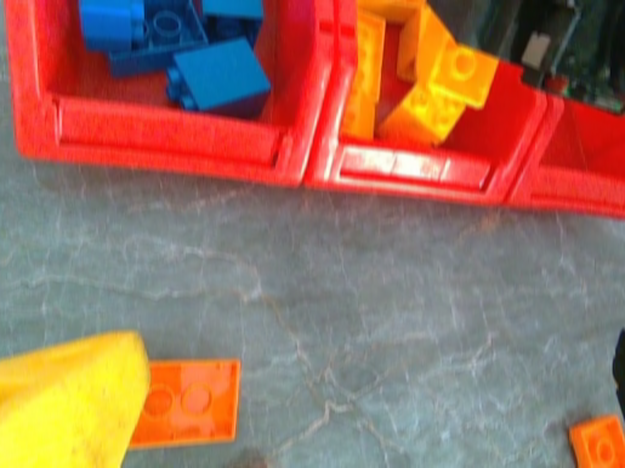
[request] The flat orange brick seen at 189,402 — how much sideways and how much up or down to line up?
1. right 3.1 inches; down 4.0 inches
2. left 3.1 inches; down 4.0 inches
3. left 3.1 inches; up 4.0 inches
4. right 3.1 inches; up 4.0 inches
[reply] 2
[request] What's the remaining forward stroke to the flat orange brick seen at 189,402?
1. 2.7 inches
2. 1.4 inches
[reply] 1
